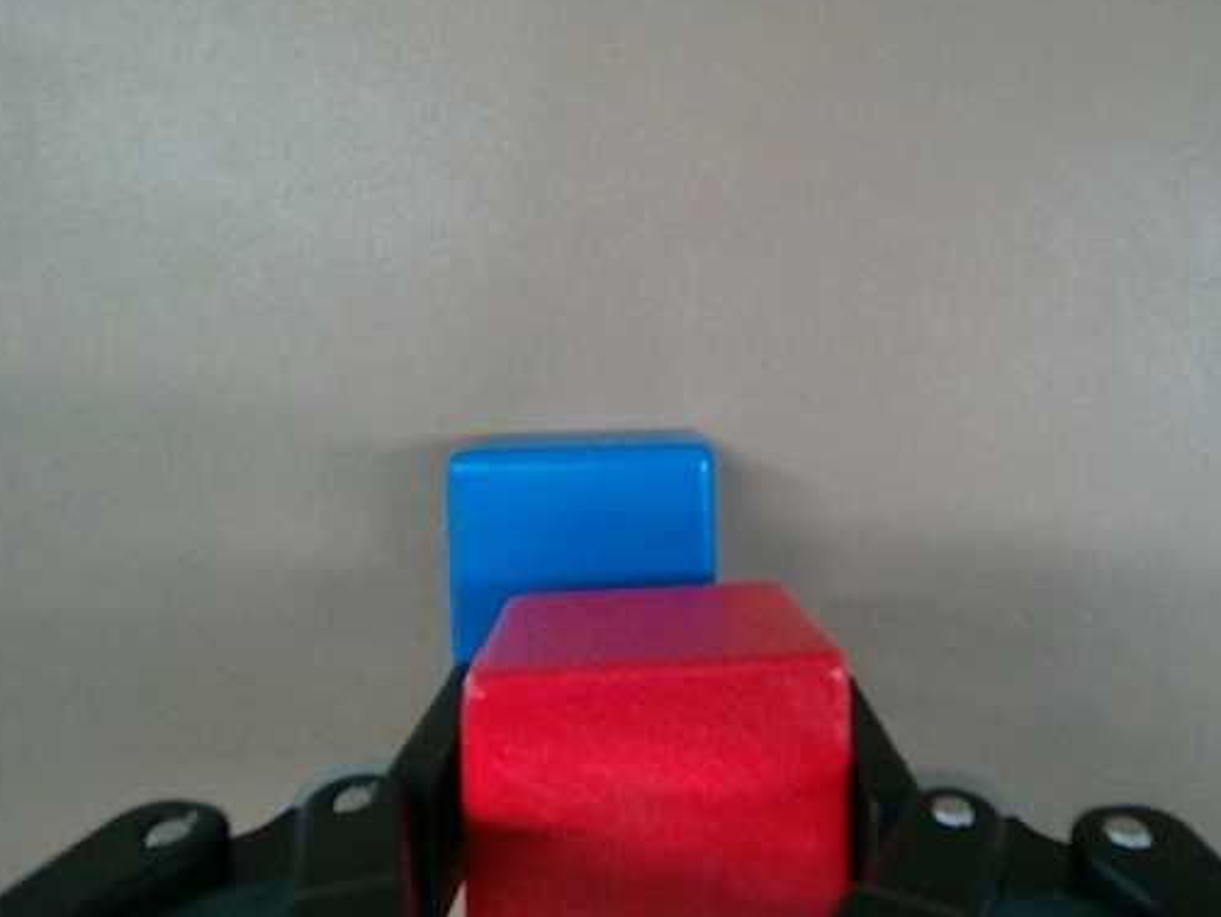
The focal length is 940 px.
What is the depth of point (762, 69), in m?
0.23
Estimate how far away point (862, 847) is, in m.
0.13
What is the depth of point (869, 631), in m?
0.23
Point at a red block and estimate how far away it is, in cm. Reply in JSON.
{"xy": [660, 733], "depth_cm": 12.7}
